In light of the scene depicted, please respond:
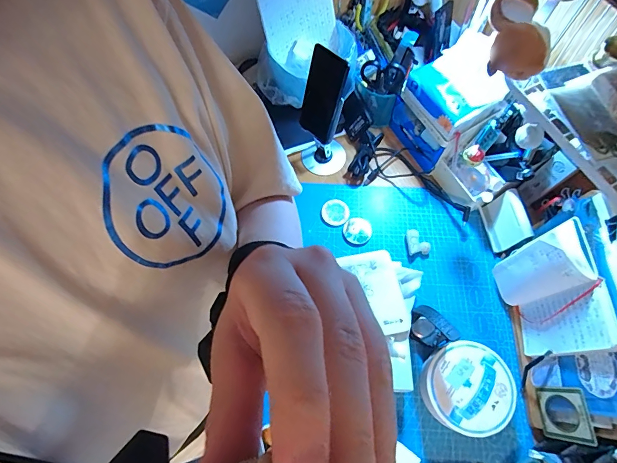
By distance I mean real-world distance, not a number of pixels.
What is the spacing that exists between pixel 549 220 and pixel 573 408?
0.306 meters

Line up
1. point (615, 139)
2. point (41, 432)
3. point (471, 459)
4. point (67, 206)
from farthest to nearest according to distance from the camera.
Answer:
point (471, 459)
point (615, 139)
point (41, 432)
point (67, 206)

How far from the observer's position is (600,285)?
1.680 ft

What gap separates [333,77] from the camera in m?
0.599

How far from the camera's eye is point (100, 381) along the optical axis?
24.6 centimetres

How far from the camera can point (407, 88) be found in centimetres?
73.7

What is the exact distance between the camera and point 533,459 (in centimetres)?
60.0

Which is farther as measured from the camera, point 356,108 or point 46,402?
point 356,108

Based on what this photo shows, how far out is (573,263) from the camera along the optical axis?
532mm

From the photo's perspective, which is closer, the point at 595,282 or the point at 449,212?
the point at 595,282

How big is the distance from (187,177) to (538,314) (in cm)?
64.2

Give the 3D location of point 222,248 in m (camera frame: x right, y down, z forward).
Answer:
(-0.064, 0.013, 0.275)

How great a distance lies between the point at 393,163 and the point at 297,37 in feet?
1.121

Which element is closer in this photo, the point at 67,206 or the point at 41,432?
the point at 67,206

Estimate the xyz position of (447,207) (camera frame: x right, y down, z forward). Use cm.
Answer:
(29.7, -5.2, 78.5)

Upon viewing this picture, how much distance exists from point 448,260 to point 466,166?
0.194m

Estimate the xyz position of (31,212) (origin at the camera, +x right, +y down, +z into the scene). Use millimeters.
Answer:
(-137, -10, 182)

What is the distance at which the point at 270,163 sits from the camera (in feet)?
1.083

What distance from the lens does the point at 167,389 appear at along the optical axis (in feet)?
1.011

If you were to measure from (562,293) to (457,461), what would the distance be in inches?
12.66

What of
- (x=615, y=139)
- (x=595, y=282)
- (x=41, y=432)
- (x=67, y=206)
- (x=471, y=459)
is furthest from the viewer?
(x=471, y=459)

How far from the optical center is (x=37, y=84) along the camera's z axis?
17.5cm

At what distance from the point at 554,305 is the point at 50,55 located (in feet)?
2.310
